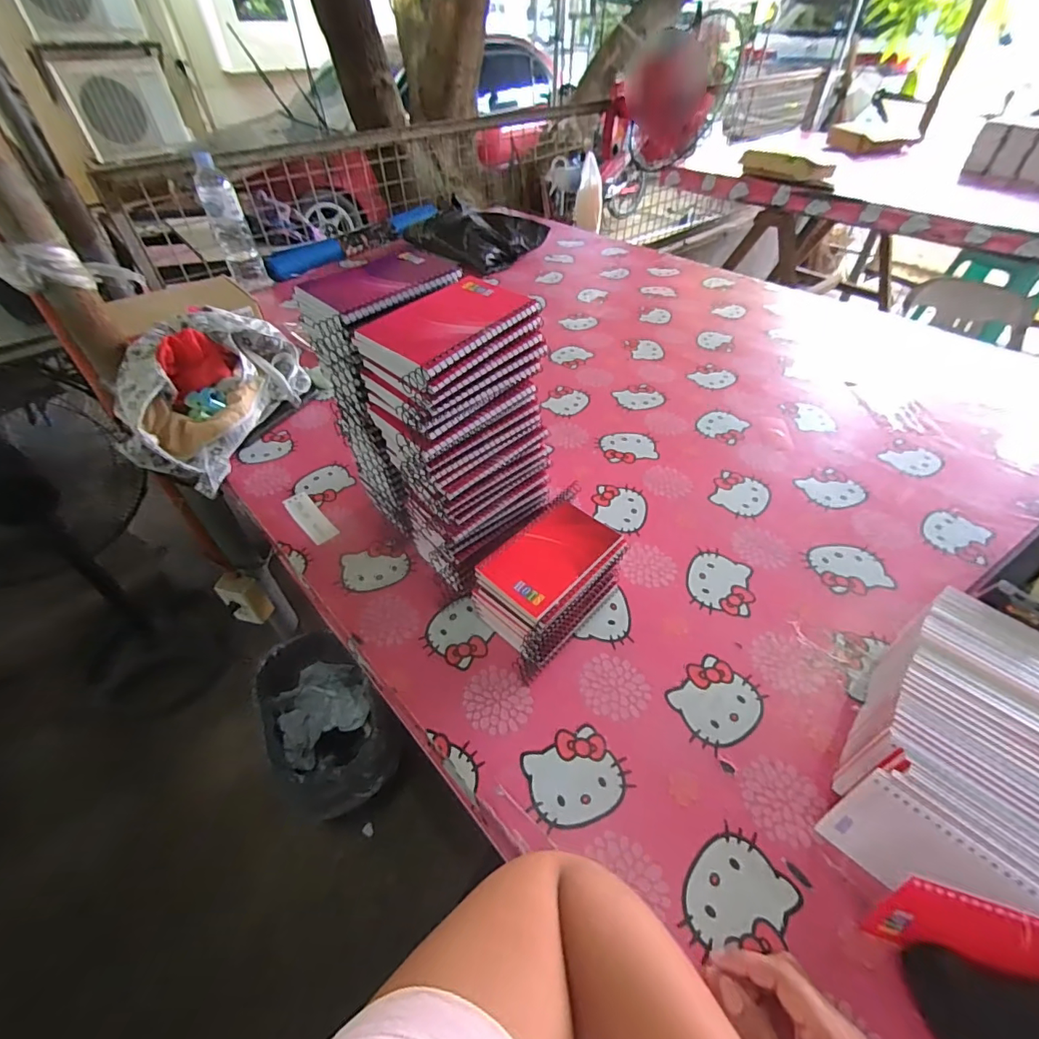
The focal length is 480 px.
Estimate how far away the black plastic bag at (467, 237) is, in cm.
131.7
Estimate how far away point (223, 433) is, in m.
0.68
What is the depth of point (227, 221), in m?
1.07
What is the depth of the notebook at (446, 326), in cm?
39.5
